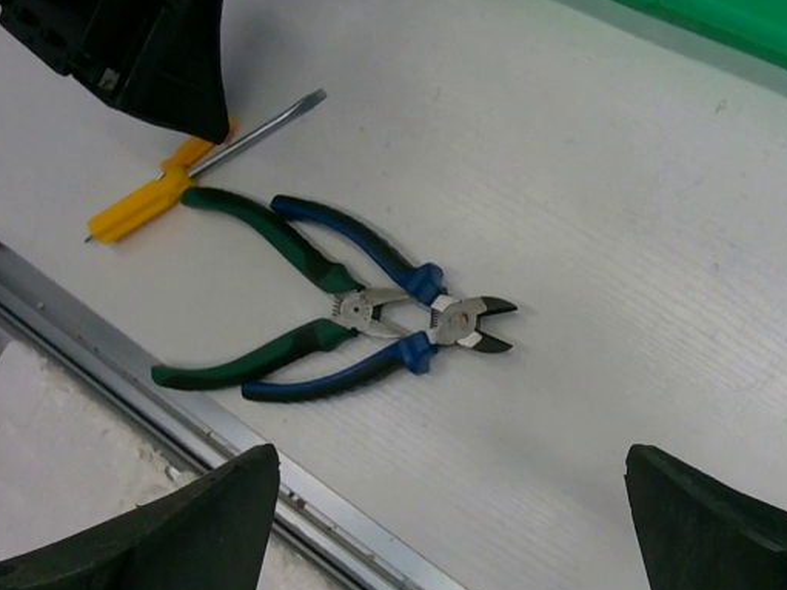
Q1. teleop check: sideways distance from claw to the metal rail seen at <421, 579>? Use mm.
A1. 16 mm left

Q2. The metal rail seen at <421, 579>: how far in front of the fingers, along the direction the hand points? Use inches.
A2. 1.7 in

